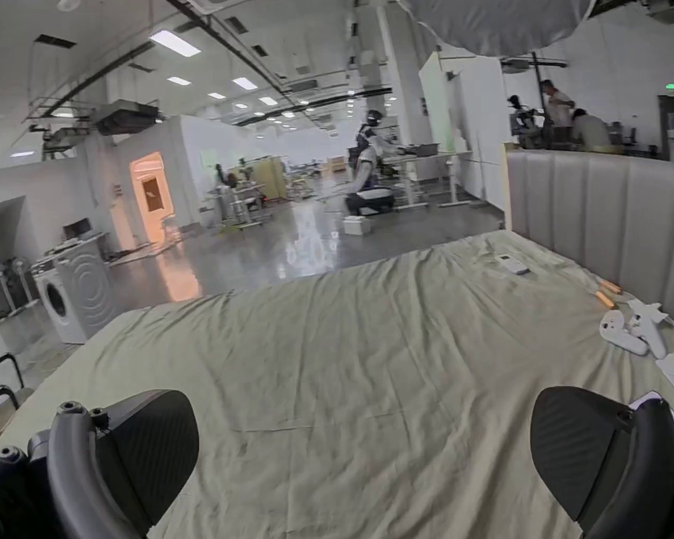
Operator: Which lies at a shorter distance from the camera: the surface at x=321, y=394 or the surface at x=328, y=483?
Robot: Should be the surface at x=328, y=483.
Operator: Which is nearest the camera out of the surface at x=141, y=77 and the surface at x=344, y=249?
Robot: That's the surface at x=344, y=249.
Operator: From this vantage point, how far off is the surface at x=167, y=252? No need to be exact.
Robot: It's roughly 5.4 metres from the lens.
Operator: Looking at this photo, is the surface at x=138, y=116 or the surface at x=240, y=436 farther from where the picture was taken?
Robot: It's the surface at x=138, y=116.
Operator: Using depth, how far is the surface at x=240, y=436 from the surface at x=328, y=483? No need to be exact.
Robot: approx 0.2 metres
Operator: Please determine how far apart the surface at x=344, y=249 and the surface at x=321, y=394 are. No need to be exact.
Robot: The distance is about 2.6 metres.
